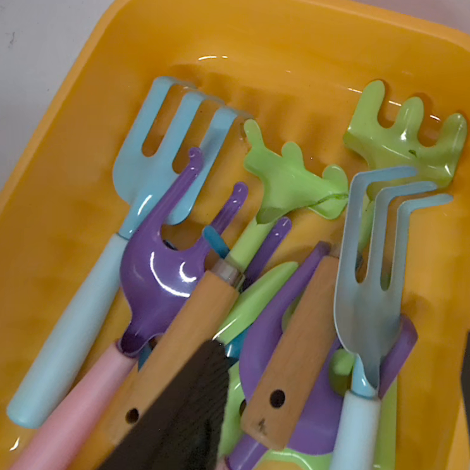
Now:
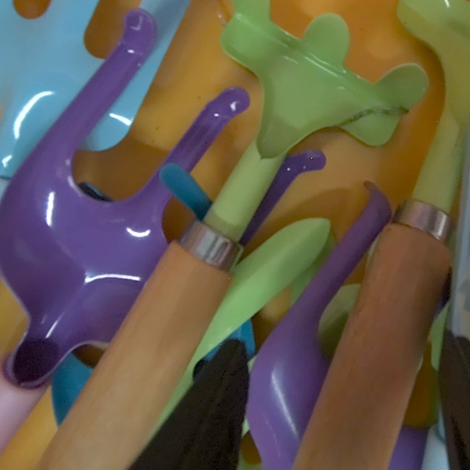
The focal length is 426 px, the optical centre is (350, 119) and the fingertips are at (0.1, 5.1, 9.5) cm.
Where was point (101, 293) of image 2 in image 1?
[171, 303]
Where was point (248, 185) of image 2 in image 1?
[250, 240]
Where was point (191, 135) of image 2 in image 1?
[221, 214]
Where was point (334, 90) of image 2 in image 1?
[300, 183]
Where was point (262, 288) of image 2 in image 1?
[260, 300]
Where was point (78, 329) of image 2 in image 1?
[156, 324]
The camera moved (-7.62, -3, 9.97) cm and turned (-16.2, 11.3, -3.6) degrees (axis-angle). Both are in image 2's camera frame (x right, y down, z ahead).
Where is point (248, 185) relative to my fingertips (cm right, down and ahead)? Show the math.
Same point in image 1: (250, 240)
Lens distortion: small
With the camera's turn undone = (250, 240) rotated by (16.2, -11.3, 3.6) degrees = (157, 111)
Disparity in x = 157 - 248 = -91 px
Pixels from centre = 157 - 350 = -193 px
Depth = (focal length * move right - pixels from centre * move ahead) / disparity = (426 * (-7.62) - (-193) * 9.97) / (-91) = (-3246.12 - (-1924.21)) / (-91) = -1321.91 / (-91) = 14.5 cm
Right of the camera ≈ -3.5 cm
Down from the camera ≈ 2.1 cm
Offset = (right, down, depth) - fingertips = (-3.5, 2.1, 14.5) - (0.1, 5.1, 9.5) = (-3.6, -3.0, 5.0) cm
Would closing now pinch that exact spot? no
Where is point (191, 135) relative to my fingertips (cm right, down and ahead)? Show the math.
Same point in image 1: (221, 214)
Lens distortion: small
With the camera's turn undone = (221, 214) rotated by (16.2, -11.3, 3.6) degrees = (123, 83)
Disparity in x = 123 - 191 = -68 px
Pixels from centre = 123 - 350 = -227 px
Depth = (focal length * move right - pixels from centre * move ahead) / disparity = (426 * (-7.62) - (-227) * 9.97) / (-68) = (-3246.12 - (-2263.19)) / (-68) = -982.93 / (-68) = 14.5 cm
Right of the camera = (x - centre x) * depth / focal length = (191 - 350) * 14.5 / 426 = -5.4 cm
Down from the camera = (y - centre y) * depth / focal length = (135 - 119) * 14.5 / 426 = 0.5 cm
Offset = (right, down, depth) - fingertips = (-5.4, 0.5, 14.5) - (0.1, 5.1, 9.5) = (-5.5, -4.6, 5.0) cm
Would closing now pinch that exact spot? no
